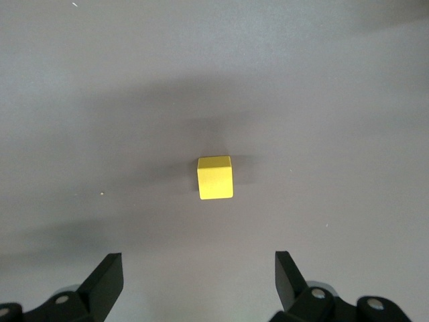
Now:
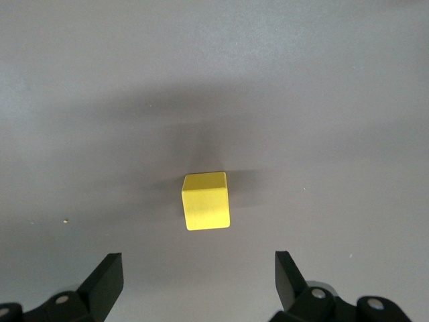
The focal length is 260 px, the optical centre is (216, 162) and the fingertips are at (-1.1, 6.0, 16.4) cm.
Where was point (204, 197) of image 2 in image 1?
[213, 174]
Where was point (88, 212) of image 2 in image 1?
[120, 186]
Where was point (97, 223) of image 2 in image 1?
[127, 195]
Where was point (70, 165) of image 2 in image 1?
[107, 146]
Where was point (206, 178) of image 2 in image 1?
[215, 160]
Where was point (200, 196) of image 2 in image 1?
[210, 172]
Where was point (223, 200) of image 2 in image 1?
[228, 177]
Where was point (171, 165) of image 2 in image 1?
[188, 149]
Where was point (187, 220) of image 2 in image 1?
[200, 191]
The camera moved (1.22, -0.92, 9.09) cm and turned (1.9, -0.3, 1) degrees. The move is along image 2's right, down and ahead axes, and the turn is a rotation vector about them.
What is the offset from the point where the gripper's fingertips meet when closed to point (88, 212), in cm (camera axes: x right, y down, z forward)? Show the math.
Same point in image 1: (120, 186)
Lens distortion: small
With the camera's turn undone = (120, 186) rotated by (-1.9, 0.3, -1) degrees = (122, 196)
Parallax in x = 122 - 88 = 34 px
Pixels from centre = 122 - 216 = -94 px
Depth = (focal length × move right - pixels from centre × move ahead) / parallax = (260 × 1.22 - (-94) × 9.09) / 34 = (317.2 - (-854.46)) / 34 = 1171.66 / 34 = 34.5 cm
Right of the camera ≈ -17.1 cm
Down from the camera ≈ 6.7 cm
From the fingertips = (right, down, depth) - fingertips = (-17.1, 6.7, 34.5) - (-1.1, 6.0, 16.4) = (-16.0, 0.7, 18.1) cm
Is that point where the fingertips would close? no
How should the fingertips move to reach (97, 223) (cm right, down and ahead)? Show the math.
Same point in image 1: (127, 195)
Lens distortion: small
With the camera's turn undone = (127, 195) rotated by (-1.9, 0.3, -1) degrees = (129, 205)
Parallax in x = 129 - 97 = 32 px
Pixels from centre = 129 - 216 = -87 px
Depth = (focal length × move right - pixels from centre × move ahead) / parallax = (260 × 1.22 - (-87) × 9.09) / 32 = (317.2 - (-790.83)) / 32 = 1108.03 / 32 = 34.6 cm
Right of the camera ≈ -15.9 cm
Down from the camera ≈ 8.3 cm
From the fingertips = (right, down, depth) - fingertips = (-15.9, 8.3, 34.6) - (-1.1, 6.0, 16.4) = (-14.8, 2.3, 18.2) cm
Is that point where the fingertips would close? no
